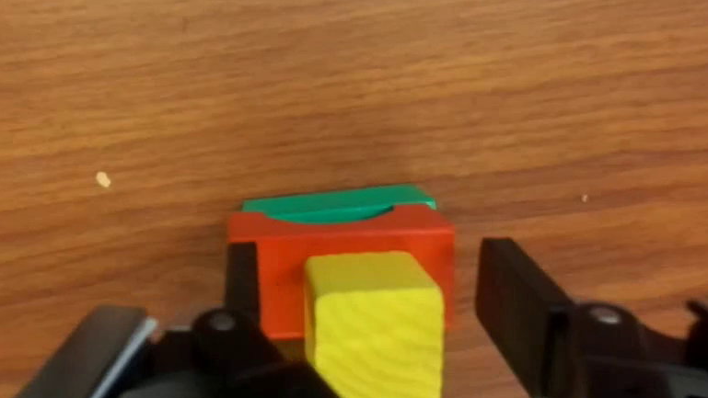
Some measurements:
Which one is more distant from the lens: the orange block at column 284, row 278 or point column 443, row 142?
It's point column 443, row 142.
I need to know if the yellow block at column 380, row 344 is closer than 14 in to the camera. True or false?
true
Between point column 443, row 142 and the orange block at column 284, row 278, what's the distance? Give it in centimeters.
The distance is about 8.8 cm.
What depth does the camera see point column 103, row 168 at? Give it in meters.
Point column 103, row 168 sits about 0.222 m away.
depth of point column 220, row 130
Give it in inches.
Close to 8.8 in.
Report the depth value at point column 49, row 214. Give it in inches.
8.7 in from the camera.
